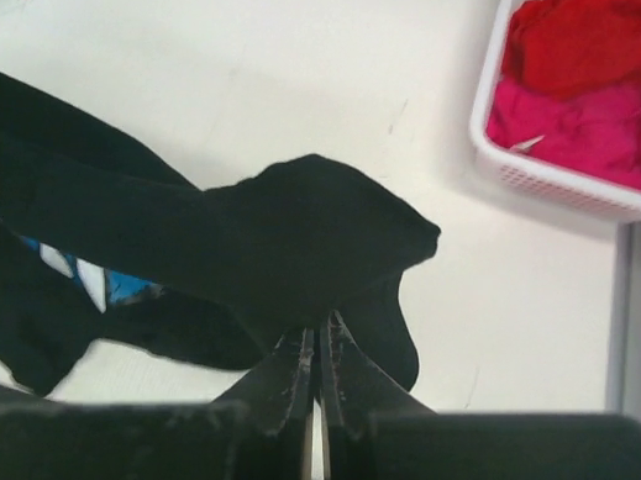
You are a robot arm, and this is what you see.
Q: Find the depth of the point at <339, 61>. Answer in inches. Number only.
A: 25.5
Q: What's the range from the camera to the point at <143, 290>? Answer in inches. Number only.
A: 19.0
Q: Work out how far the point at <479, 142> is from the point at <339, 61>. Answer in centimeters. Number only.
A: 25.1
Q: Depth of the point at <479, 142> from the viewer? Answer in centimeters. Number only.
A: 48.7
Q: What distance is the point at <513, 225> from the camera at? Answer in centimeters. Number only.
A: 56.3
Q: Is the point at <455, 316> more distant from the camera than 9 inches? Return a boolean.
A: true
